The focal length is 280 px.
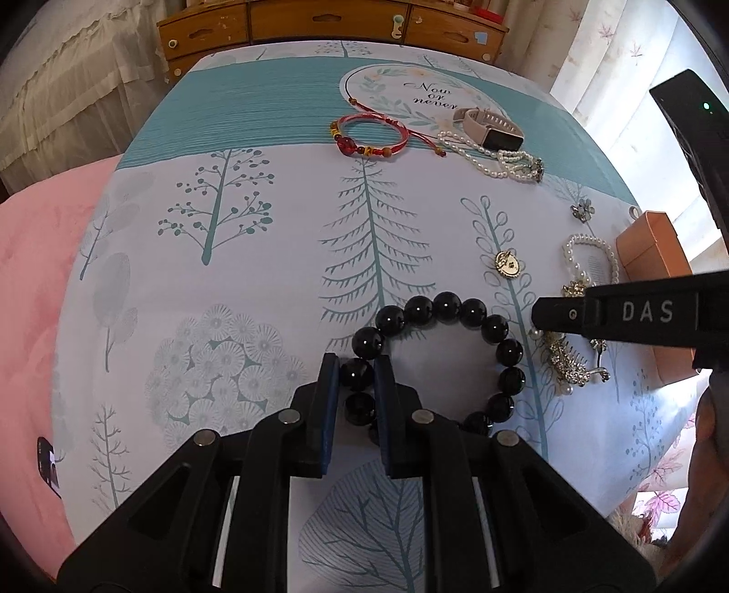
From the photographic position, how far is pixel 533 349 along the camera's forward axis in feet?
0.466

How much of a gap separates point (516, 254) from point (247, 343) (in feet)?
0.578

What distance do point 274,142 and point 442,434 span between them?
222mm

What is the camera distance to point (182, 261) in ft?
0.480

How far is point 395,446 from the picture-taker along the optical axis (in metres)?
0.067

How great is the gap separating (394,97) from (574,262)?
23.5 centimetres

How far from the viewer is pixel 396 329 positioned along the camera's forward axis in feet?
0.436

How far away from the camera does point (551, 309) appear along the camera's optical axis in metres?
0.134

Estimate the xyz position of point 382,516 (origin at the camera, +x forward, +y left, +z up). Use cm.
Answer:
(10.0, -1.2, -10.9)

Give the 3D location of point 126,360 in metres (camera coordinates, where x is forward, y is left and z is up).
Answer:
(0.117, 0.134, -0.043)

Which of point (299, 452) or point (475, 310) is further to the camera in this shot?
point (475, 310)

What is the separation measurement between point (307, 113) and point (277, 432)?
25.0 cm

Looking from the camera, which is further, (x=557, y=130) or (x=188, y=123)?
(x=557, y=130)

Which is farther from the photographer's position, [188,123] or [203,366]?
[188,123]

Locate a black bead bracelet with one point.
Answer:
(455, 310)

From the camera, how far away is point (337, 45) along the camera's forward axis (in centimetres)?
32.3

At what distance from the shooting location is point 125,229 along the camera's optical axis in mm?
152

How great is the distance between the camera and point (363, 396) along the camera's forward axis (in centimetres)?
11.7
